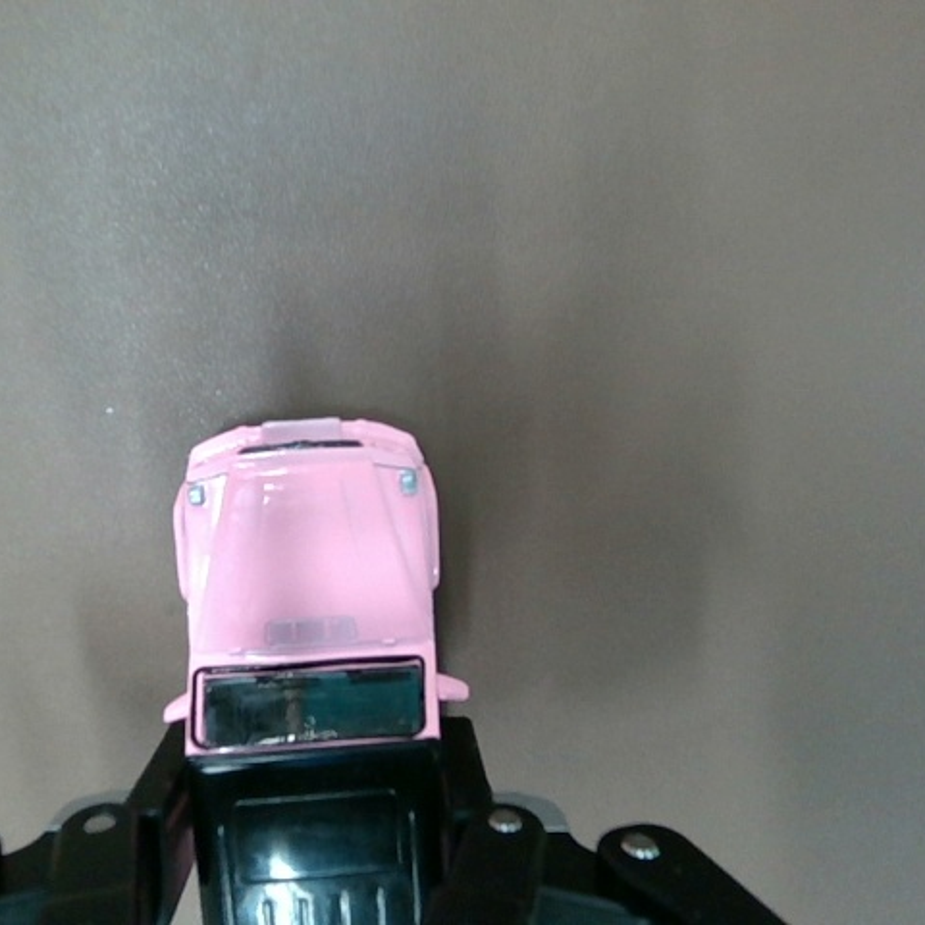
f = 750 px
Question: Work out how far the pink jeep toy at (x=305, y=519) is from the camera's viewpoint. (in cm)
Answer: 13.3 centimetres

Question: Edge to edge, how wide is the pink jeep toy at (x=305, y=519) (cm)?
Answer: 4.7 centimetres

